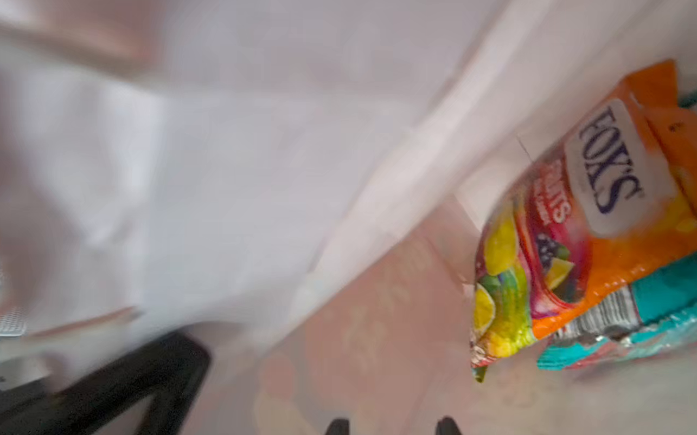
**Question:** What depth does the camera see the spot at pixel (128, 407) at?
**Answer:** 101 millimetres

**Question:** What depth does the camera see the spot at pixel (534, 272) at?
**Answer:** 153 millimetres

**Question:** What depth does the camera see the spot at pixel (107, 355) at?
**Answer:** 98 millimetres

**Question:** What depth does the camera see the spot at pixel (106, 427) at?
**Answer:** 107 millimetres

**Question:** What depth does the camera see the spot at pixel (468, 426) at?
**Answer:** 219 millimetres

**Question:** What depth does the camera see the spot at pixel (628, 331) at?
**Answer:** 125 millimetres

